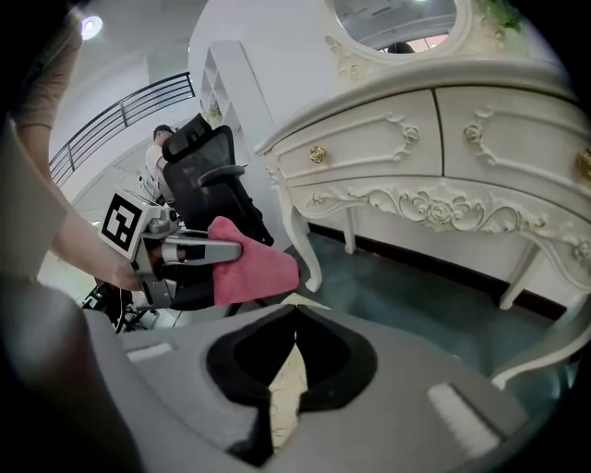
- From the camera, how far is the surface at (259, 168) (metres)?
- Around 0.986 metres
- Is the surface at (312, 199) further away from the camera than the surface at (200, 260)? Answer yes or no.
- Yes
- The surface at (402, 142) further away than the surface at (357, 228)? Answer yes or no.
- No
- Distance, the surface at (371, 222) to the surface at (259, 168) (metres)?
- Around 0.882 metres
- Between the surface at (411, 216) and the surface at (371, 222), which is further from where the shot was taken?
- The surface at (371, 222)
